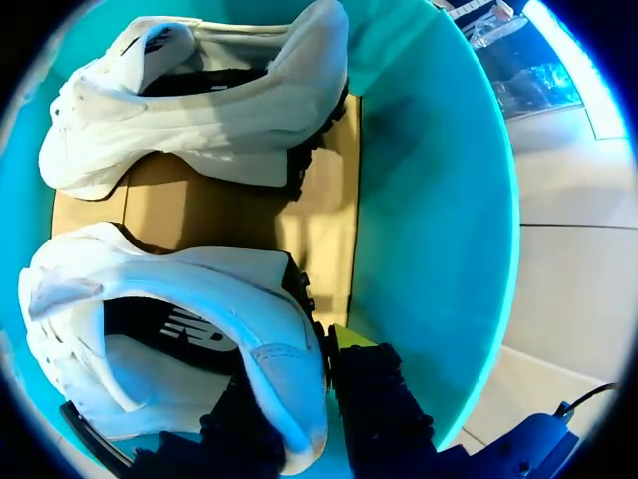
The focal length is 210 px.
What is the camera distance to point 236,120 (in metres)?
0.082

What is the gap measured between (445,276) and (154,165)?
0.729ft

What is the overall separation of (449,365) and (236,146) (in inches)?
6.38

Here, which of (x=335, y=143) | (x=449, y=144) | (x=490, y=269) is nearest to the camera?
(x=490, y=269)

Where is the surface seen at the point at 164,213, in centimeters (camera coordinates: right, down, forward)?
(-12.3, -2.5, 13.7)

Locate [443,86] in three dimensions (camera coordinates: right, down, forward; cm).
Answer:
(7.1, -9.0, 7.8)

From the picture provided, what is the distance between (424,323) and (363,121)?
179 mm

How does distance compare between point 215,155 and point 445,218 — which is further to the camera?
point 215,155

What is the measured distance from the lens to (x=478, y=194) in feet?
0.227

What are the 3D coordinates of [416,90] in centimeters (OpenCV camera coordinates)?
(6.5, -10.2, 10.1)

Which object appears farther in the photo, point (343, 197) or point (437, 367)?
point (343, 197)

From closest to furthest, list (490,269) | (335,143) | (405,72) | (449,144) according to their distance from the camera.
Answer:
(490,269) → (449,144) → (405,72) → (335,143)

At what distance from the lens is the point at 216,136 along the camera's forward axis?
0.090 m

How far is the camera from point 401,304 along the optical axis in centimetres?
11.7

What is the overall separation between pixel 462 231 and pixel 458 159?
0.035m

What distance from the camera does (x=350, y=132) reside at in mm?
177

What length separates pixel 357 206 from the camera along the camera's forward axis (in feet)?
0.593

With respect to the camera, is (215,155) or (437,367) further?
(215,155)

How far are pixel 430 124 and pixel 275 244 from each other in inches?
5.43

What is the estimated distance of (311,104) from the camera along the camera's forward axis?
0.269 feet

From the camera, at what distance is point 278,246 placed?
163mm

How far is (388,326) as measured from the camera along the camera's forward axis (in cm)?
12.6

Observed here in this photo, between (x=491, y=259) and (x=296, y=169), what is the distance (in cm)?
14.9
